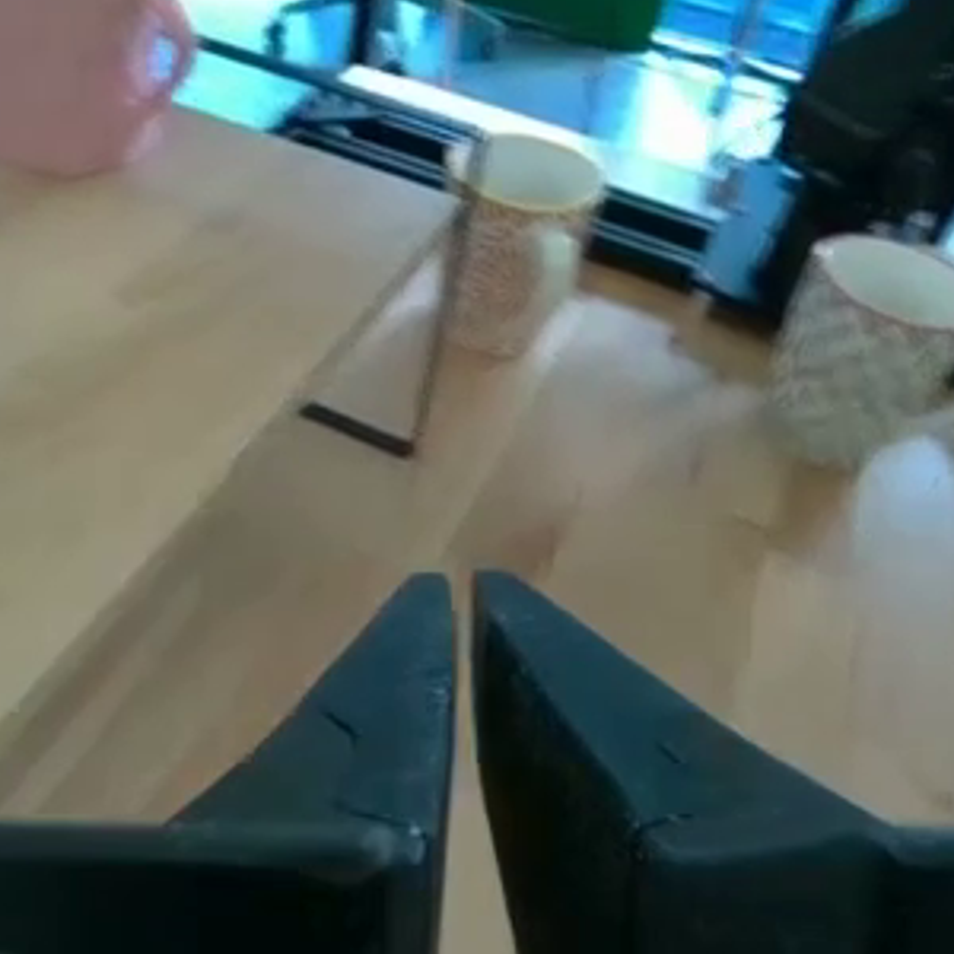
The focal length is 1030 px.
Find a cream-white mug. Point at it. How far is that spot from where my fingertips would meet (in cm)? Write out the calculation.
Where the fingertips would meet: at (454, 611), depth ≈ 11.0 cm
Cream-white mug: at (882, 325), depth ≈ 49.6 cm
Forward = object depth − fingertip depth = 49.6 − 11.0 = 38.6 cm
Right of the fingertips ≈ 24.3 cm
Down from the fingertips ≈ -7.0 cm
Total distance = √(forward² + right² + down²) = √(38.6² + 24.3² + (-7.0)²) = 46.1 cm
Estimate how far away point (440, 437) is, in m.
0.551
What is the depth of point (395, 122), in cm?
77.4
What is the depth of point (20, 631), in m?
0.255
